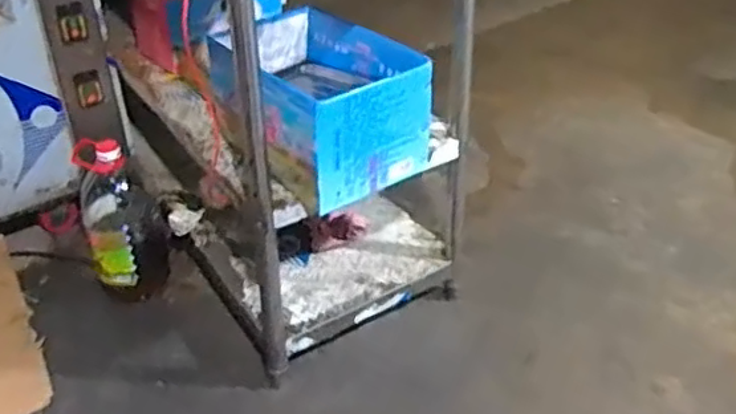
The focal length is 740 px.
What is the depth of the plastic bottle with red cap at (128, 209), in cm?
155.4
